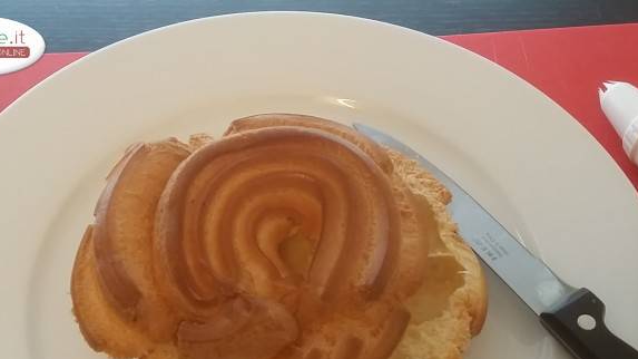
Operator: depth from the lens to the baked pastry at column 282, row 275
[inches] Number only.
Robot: 14.2
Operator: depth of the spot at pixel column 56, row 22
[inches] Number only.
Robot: 21.2
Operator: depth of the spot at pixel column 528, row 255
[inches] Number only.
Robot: 15.7
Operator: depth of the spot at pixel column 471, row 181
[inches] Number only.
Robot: 17.0
